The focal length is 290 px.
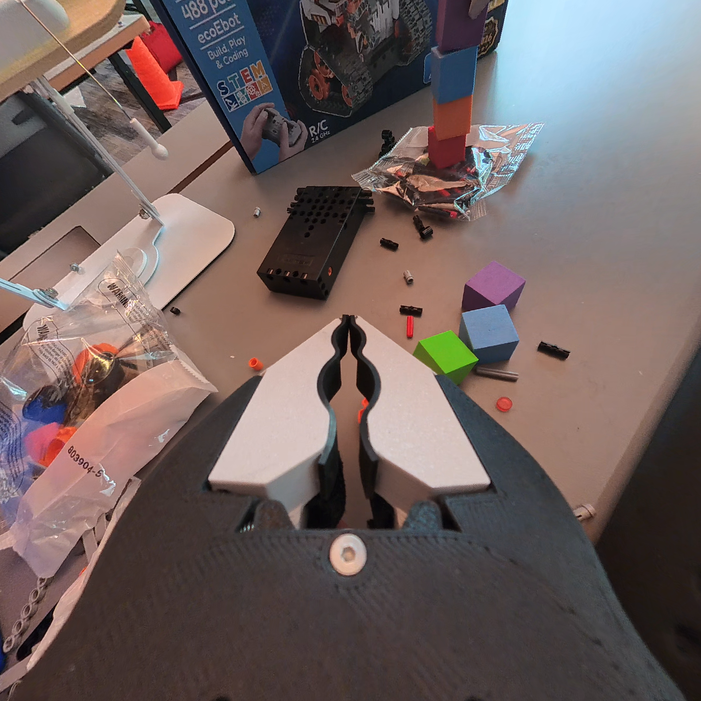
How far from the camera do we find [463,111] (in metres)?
0.221

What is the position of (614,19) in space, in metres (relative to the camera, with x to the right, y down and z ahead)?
(0.278, -0.348, 0.309)

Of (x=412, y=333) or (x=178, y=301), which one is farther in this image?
(x=178, y=301)

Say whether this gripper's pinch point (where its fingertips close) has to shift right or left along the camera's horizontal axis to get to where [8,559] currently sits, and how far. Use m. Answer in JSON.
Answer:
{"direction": "left", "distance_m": 0.239}

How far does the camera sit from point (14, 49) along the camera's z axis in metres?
0.172

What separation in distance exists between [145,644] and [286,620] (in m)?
0.019

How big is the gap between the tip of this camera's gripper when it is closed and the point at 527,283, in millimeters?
136

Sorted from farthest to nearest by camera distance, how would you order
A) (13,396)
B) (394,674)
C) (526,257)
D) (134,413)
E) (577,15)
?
(577,15) > (13,396) > (526,257) > (134,413) > (394,674)

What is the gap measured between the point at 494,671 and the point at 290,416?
0.197 ft

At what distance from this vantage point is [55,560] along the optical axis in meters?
0.185

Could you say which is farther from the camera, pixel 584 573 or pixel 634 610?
pixel 634 610

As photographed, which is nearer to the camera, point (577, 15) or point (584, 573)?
point (584, 573)

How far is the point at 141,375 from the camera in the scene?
199 mm

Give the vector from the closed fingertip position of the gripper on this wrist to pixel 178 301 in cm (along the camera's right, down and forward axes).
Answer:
(-16.6, -3.1, 13.1)

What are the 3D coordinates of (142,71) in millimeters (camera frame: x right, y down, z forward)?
(-1624, -2184, 2301)

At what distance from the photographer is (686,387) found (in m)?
0.147

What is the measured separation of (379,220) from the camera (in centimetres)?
26.5

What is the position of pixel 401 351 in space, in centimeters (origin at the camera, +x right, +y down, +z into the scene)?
(1.8, 0.0, 10.7)

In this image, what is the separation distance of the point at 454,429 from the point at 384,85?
0.397 m

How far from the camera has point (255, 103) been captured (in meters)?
0.291

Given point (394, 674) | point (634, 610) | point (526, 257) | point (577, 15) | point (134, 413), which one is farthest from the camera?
point (577, 15)

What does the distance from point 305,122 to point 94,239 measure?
1.002 feet

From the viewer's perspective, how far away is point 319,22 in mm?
260

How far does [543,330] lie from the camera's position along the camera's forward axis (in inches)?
7.31

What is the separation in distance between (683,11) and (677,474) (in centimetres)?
45.4

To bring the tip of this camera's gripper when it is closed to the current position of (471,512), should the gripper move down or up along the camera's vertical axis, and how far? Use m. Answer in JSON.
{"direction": "down", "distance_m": 0.048}

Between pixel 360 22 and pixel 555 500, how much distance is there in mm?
395
